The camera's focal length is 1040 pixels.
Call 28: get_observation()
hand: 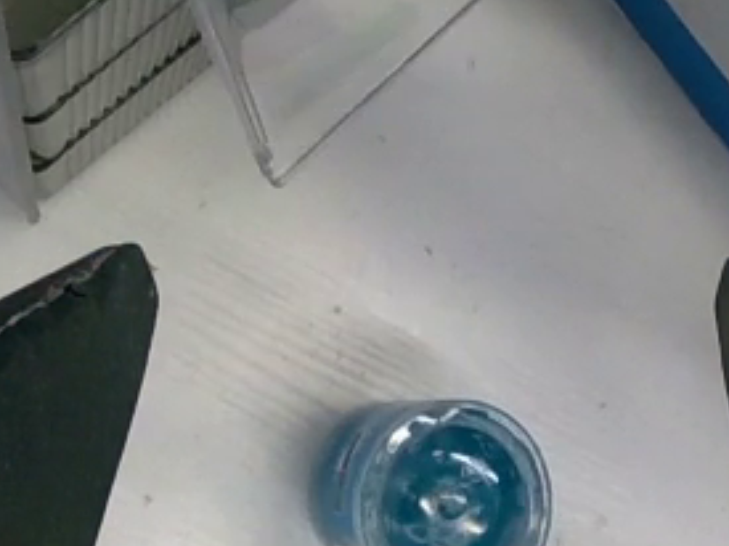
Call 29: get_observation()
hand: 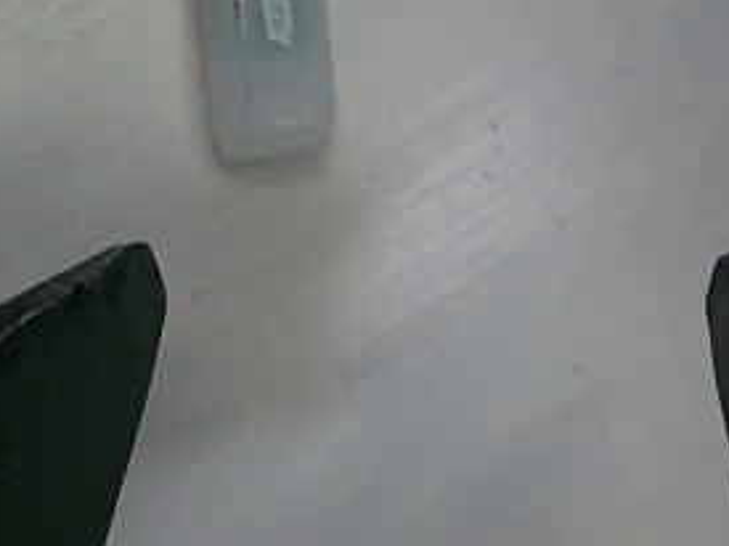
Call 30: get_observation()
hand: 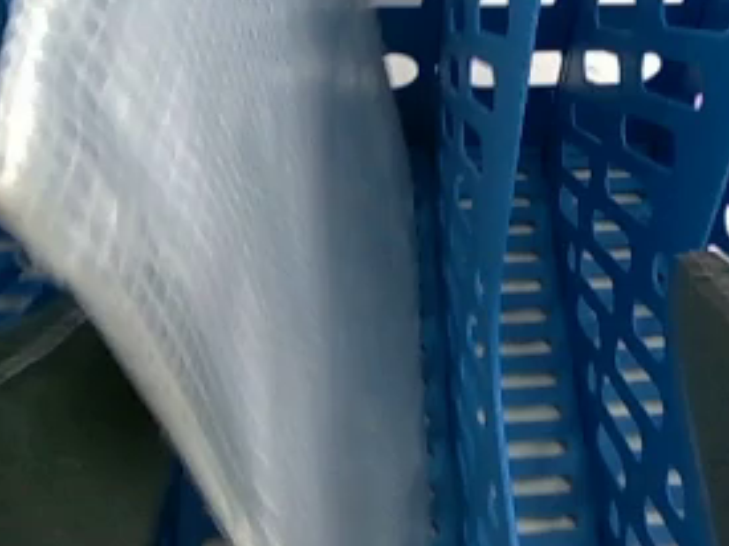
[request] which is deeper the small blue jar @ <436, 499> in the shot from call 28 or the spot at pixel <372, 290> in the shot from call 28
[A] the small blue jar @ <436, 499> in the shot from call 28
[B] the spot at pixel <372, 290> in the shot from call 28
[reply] B
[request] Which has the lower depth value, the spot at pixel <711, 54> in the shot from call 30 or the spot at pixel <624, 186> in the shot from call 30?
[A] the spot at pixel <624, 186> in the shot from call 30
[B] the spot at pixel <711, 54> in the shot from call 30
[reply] B
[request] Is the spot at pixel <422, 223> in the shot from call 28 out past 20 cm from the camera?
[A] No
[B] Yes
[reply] B
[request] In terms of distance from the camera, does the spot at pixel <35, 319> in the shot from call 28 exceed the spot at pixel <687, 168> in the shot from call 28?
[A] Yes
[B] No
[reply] B
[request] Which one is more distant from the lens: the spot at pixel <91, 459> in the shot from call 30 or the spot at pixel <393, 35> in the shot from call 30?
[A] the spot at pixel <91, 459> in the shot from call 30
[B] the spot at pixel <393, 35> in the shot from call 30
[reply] B
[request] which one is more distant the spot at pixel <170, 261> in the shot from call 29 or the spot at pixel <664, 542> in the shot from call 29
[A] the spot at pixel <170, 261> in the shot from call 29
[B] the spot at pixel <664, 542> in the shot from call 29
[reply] B
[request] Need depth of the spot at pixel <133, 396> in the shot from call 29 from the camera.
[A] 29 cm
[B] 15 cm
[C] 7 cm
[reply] B
